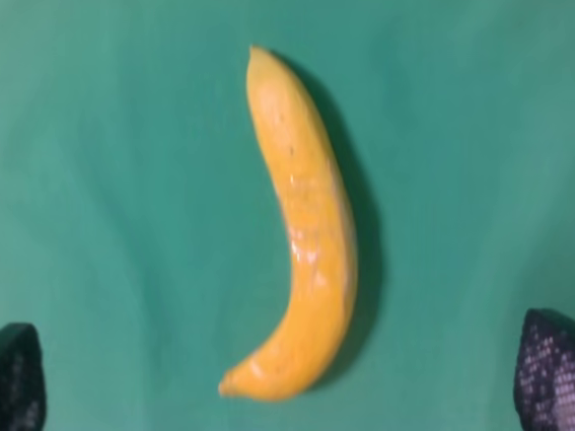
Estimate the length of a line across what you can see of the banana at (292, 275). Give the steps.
Actual size ≈ 15.6 cm
Edges: (282, 399), (309, 95)
Size in the image = √((309 - 282)² + (399 - 95)²) = 305 px
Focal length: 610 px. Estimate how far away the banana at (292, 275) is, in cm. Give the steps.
Depth = focal length · actual size / size in the image = 610 · 15.6 / 305 = 31.2 cm
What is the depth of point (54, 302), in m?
0.365
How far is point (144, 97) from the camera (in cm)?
32.7
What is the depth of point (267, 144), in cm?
28.8
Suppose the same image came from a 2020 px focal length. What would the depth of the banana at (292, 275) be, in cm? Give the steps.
Depth = focal length · actual size / size in the image = 2020 · 15.6 / 305 = 103.3 cm
